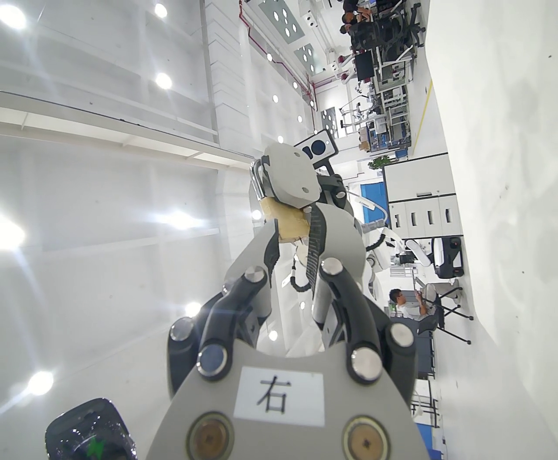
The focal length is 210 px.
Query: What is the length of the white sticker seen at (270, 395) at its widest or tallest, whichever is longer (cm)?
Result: 2.2
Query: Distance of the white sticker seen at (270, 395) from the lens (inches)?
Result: 2.0
